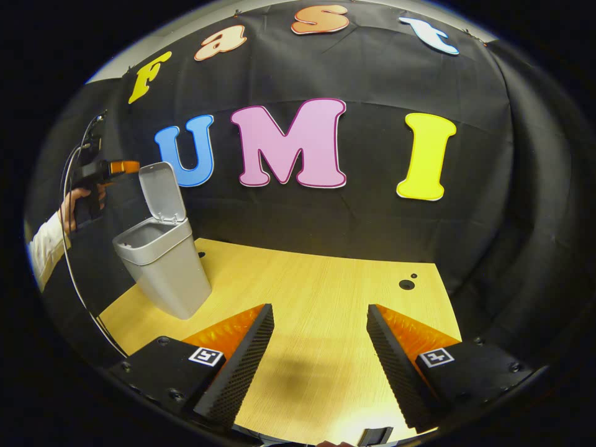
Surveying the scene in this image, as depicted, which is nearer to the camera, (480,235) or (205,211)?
(480,235)

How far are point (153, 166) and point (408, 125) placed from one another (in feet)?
2.349

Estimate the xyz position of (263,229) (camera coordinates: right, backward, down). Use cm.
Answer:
(-13.3, -75.9, 2.5)

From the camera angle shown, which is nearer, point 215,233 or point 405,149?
point 405,149

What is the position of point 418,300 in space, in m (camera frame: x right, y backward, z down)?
(0.357, -0.477, 0.264)

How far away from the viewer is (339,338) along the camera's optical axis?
40.6 cm

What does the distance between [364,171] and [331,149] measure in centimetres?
11.6

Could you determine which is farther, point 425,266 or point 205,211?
point 205,211

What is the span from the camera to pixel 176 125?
588 mm

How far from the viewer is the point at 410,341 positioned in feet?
0.256

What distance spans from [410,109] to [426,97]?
7.4cm

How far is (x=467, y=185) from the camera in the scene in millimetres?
430

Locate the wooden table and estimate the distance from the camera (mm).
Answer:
(317,297), 552 mm

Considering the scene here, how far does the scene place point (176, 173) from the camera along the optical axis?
0.706 meters

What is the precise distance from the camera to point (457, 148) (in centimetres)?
38.6

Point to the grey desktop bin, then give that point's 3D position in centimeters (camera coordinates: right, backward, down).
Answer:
[165,272], at (-33.6, -40.5, 13.5)

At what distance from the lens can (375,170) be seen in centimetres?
50.7

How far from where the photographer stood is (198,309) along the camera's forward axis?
1.659 feet

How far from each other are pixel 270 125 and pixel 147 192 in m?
0.459

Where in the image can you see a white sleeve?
[45,244]
